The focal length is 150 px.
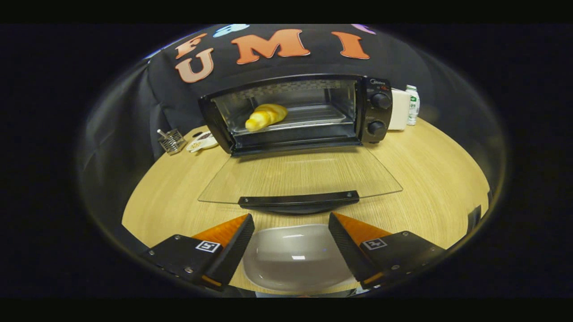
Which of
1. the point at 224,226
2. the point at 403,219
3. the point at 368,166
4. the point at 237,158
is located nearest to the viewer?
the point at 224,226

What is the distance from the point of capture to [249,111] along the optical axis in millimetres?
404

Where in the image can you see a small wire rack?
(171,140)

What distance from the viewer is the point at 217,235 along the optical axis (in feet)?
0.32

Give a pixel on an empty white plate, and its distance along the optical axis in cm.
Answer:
(293, 256), 14.3 cm

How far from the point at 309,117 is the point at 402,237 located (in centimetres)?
32.1

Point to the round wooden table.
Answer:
[421, 179]

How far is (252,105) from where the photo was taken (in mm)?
422

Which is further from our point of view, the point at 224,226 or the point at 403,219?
the point at 403,219

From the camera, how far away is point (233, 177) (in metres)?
0.29

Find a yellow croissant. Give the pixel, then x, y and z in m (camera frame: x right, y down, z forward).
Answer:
[266, 116], at (-0.050, -0.119, 0.282)

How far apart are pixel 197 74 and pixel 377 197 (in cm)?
106.1

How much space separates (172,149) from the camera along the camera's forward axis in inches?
19.62

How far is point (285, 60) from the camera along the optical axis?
0.53 metres

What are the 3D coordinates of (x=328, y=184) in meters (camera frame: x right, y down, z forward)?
(0.064, 0.032, 0.235)

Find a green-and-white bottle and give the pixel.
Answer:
(412, 105)

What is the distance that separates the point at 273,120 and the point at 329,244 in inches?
11.13

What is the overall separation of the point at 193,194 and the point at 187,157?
0.25m

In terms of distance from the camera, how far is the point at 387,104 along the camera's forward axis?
0.20 metres

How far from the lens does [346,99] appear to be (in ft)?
0.88

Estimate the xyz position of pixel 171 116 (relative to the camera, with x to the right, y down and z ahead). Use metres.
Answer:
(-0.916, -0.452, 0.780)

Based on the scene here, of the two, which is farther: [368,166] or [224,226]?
[368,166]

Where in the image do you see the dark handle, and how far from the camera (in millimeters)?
(298,200), 182 millimeters
